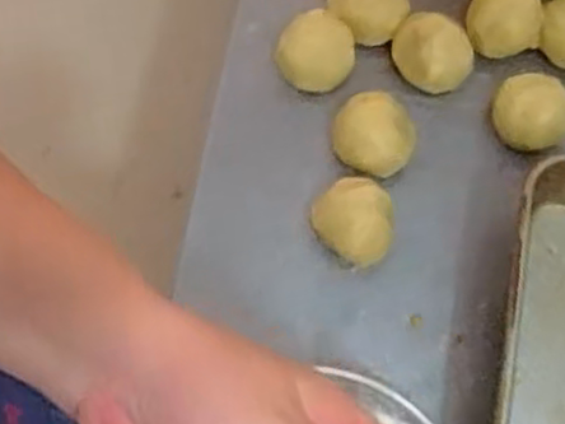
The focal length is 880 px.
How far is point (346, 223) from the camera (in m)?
0.567
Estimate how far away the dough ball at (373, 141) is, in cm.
62.2
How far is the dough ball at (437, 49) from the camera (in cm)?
64.1
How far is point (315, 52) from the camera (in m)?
0.621
